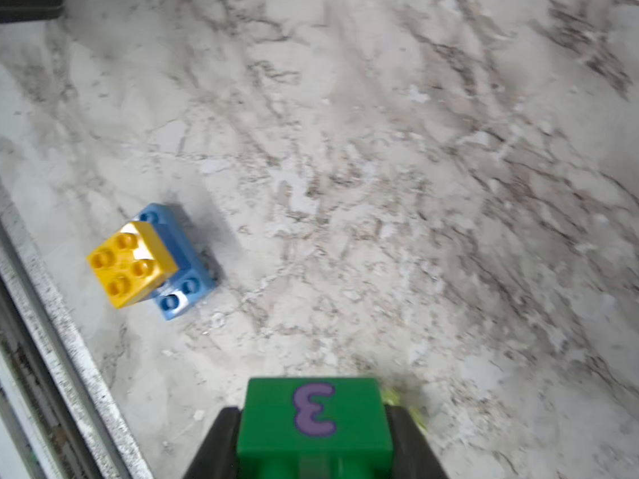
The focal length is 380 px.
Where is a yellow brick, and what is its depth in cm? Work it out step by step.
Location: (133, 264)
Opposite edges: (114, 235), (149, 292)
Size in the image = sqrt((149 - 114)^2 + (292 - 235)^2) = 67 px
True size ≈ 3.4 cm
Distance from the camera = focal length * true size / size in the image = 380 * 3.4 / 67 = 19.3 cm
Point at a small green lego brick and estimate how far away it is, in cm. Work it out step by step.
Location: (314, 439)
Opposite edges: (239, 467), (390, 467)
Size in the image = 390 - 239 = 151 px
True size ≈ 3.1 cm
Distance from the camera = focal length * true size / size in the image = 380 * 3.1 / 151 = 7.8 cm
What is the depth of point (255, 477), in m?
0.076
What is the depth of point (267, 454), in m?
0.076
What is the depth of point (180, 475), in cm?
24.8
